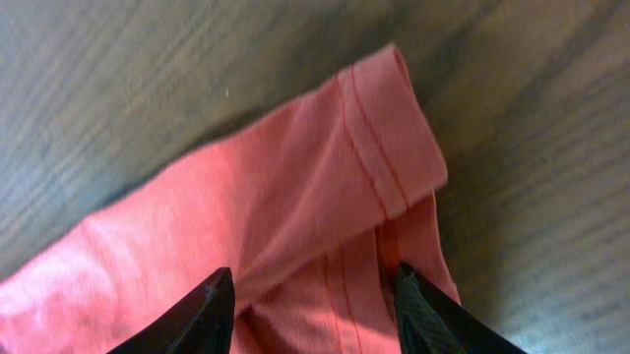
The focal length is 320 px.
Q: Is the gripper pointing at the cloth at pixel (298, 201) tightly enough, meaning within 1.3 inches?
(A) Yes
(B) No
A: (A) Yes
Q: How far in front of the end effector tip, along its axis, is the cloth at pixel (298, 201)?
A: 0.7 inches
